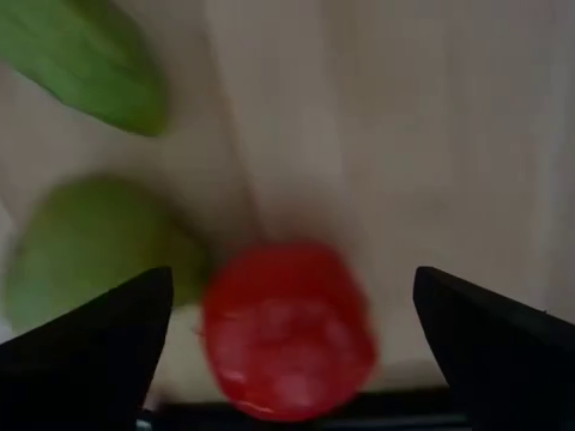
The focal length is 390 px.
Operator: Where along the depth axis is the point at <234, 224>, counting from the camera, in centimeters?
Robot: 20.5 centimeters, roughly.
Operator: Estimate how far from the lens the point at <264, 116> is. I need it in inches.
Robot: Looks like 7.1 inches.
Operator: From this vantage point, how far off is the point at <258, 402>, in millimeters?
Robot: Looks like 163 millimeters.
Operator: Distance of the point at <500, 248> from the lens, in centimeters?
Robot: That's 21.3 centimeters.
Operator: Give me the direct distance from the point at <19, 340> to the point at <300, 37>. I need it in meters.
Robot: It comes to 0.150 meters.
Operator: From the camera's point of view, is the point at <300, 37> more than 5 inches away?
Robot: Yes
